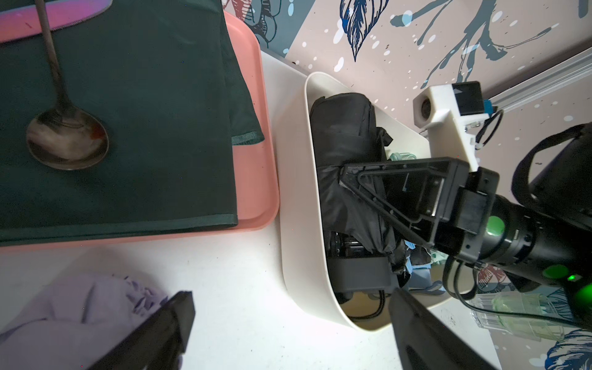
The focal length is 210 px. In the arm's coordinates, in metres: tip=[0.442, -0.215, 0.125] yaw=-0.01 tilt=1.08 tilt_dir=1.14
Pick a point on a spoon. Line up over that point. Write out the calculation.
Spoon: pixel (67, 141)
Spot straight below the gripper: (212, 296)
Offset right in the picture: about -0.116 m
Offset up in the picture: about 0.086 m
Picture right, in the arm's axes = (cos(yaw), sin(yaw)) = (cos(-0.01), sin(-0.01)) = (1.000, -0.010)
Picture up, in the arm's axes = (-sin(yaw), cos(yaw)) = (0.010, 1.000)
Move = offset right * picture right + offset up * picture up = -0.116 * (1.000, -0.010) + 0.086 * (0.010, 1.000) = (-0.115, 0.087) m
Target = tip + move = (0.442, -0.215) + (-0.115, 0.087) = (0.327, -0.128) m
Distance to move = sqrt((-0.115)^2 + 0.087^2) = 0.144 m
Lined up to begin with (within 0.02 m)? 0.144 >= 0.02, so no
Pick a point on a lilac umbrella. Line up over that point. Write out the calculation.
Lilac umbrella: pixel (80, 317)
Spot straight below the gripper: (212, 296)
Offset right in the picture: about -0.076 m
Offset up in the picture: about -0.007 m
Picture right, in the arm's axes = (cos(yaw), sin(yaw)) = (cos(-0.01), sin(-0.01)) = (1.000, -0.010)
Picture up, in the arm's axes = (-sin(yaw), cos(yaw)) = (0.010, 1.000)
Move = offset right * picture right + offset up * picture up = -0.076 * (1.000, -0.010) + (-0.007) * (0.010, 1.000) = (-0.076, -0.006) m
Target = tip + move = (0.442, -0.215) + (-0.076, -0.006) = (0.366, -0.221) m
Distance to move = sqrt((-0.076)^2 + (-0.006)^2) = 0.076 m
Lined up to begin with (within 0.02 m)? 0.076 >= 0.02, so no
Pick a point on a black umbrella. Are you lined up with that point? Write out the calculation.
Black umbrella: pixel (346, 134)
Spot straight below the gripper: (212, 296)
Offset right in the picture: about 0.060 m
Offset up in the picture: about 0.118 m
Picture right, in the arm's axes = (cos(yaw), sin(yaw)) = (cos(-0.01), sin(-0.01)) = (1.000, -0.010)
Picture up, in the arm's axes = (-sin(yaw), cos(yaw)) = (0.010, 1.000)
Move = offset right * picture right + offset up * picture up = 0.060 * (1.000, -0.010) + 0.118 * (0.010, 1.000) = (0.061, 0.117) m
Target = tip + move = (0.442, -0.215) + (0.061, 0.117) = (0.503, -0.098) m
Distance to move = sqrt(0.061^2 + 0.117^2) = 0.132 m
Lined up (within 0.02 m)? 0.132 >= 0.02, so no
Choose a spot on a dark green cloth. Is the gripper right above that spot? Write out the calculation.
Dark green cloth: pixel (144, 112)
Spot straight below the gripper: (212, 296)
Offset right in the picture: about -0.084 m
Offset up in the picture: about 0.133 m
Picture right, in the arm's axes = (cos(yaw), sin(yaw)) = (cos(-0.01), sin(-0.01)) = (1.000, -0.010)
Picture up, in the arm's axes = (-sin(yaw), cos(yaw)) = (0.010, 1.000)
Move = offset right * picture right + offset up * picture up = -0.084 * (1.000, -0.010) + 0.133 * (0.010, 1.000) = (-0.083, 0.134) m
Target = tip + move = (0.442, -0.215) + (-0.083, 0.134) = (0.359, -0.081) m
Distance to move = sqrt((-0.083)^2 + 0.134^2) = 0.158 m
Lined up (within 0.02 m)? 0.158 >= 0.02, so no
